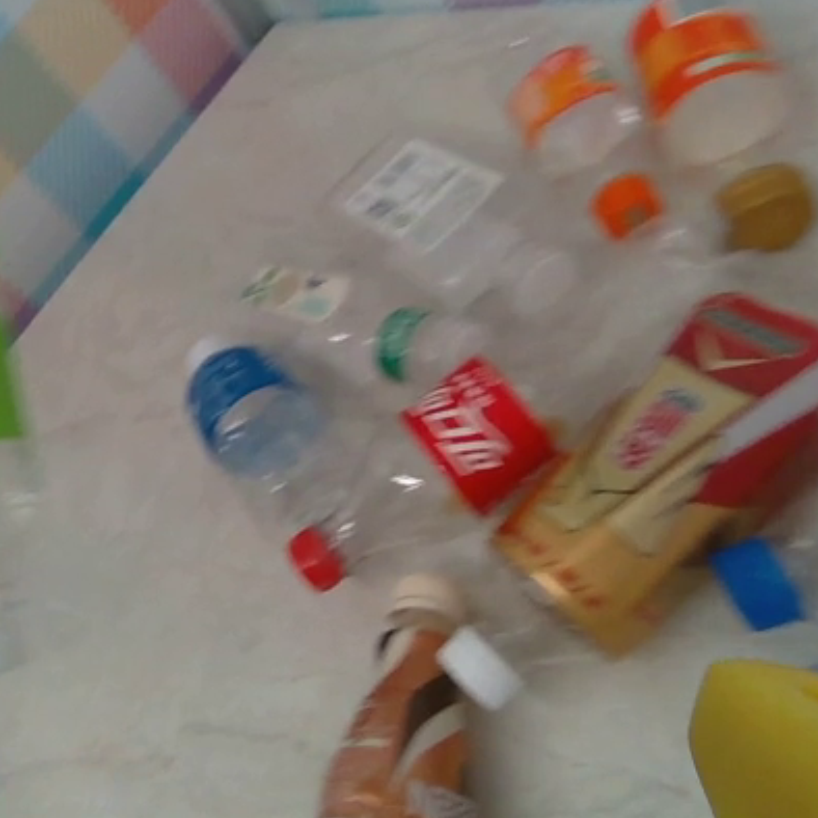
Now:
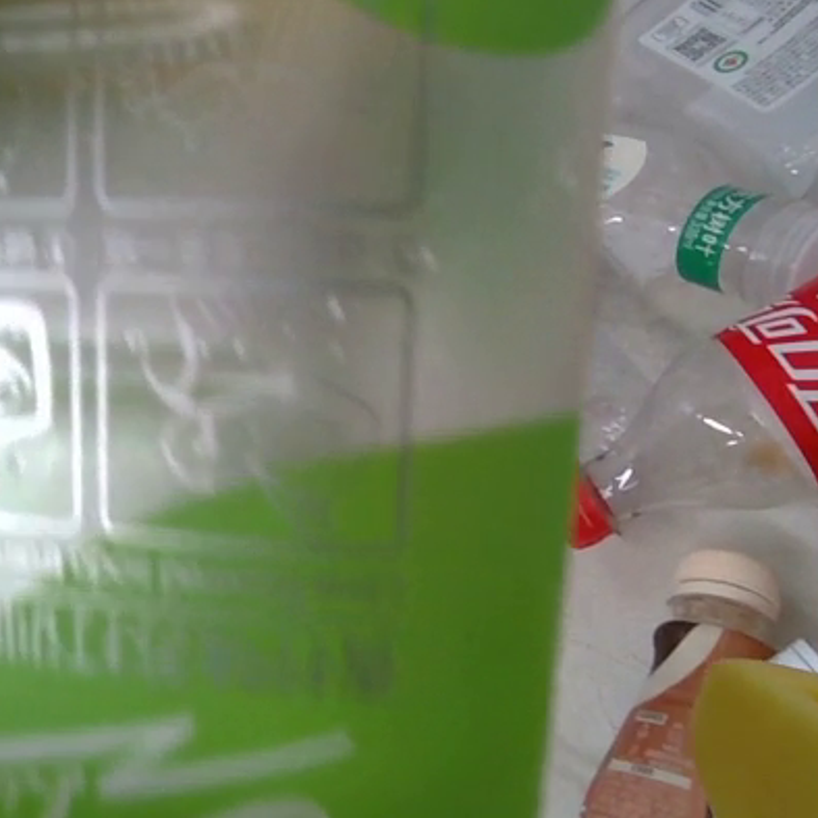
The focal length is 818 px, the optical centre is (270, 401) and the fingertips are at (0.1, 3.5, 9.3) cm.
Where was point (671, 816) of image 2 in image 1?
[370, 768]
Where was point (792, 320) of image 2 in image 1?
[440, 397]
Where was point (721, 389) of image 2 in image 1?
[402, 452]
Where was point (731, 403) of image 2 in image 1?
[414, 463]
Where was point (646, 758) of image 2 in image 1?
[361, 733]
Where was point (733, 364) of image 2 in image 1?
[407, 432]
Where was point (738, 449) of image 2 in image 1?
[425, 497]
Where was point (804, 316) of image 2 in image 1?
[448, 393]
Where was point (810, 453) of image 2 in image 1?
[463, 491]
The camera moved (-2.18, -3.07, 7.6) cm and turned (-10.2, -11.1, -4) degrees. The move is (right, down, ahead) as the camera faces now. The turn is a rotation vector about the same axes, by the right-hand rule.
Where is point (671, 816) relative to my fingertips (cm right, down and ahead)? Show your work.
In image 1: (370, 768)
Lens distortion: small
Corrected for the turn = (370, 768) rotated by (10.2, 11.1, 4) degrees = (505, 626)
Disparity in y = 626 - 816 = -190 px
Pixels from centre = 626 - 401 = 225 px
Depth = (focal length * move down - pixels from centre * move ahead) / disparity = (818 * (-3.07) - 225 * 7.6) / (-190) = (-2511.26 - 1710) / (-190) = -4221.26 / (-190) = 22.2 cm
Right of the camera: about 11.0 cm
Down from the camera: about 11.4 cm
From the fingertips = (right, down, depth) - fingertips = (11.0, 11.4, 22.2) - (0.1, 3.5, 9.3) = (10.9, 7.9, 12.9) cm
Between the fingers? no
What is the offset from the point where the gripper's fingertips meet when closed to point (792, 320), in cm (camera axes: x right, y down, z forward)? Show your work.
In image 1: (440, 397)
Lens distortion: small
Corrected for the turn = (440, 397) rotated by (10.2, 11.1, 4) degrees = (624, 263)
Disparity in x = 624 - 792 = -168 px
Pixels from centre = 624 - 270 = 354 px
Depth = (focal length * move right - pixels from centre * move ahead) / disparity = (818 * (-2.18) - 354 * 7.6) / (-168) = (-1783.24 - 2690.4) / (-168) = -4473.64 / (-168) = 26.6 cm
Right of the camera: about 17.2 cm
Down from the camera: about -2.7 cm
From the fingertips = (right, down, depth) - fingertips = (17.2, -2.7, 26.6) - (0.1, 3.5, 9.3) = (17.1, -6.2, 17.3) cm
Between the fingers? no
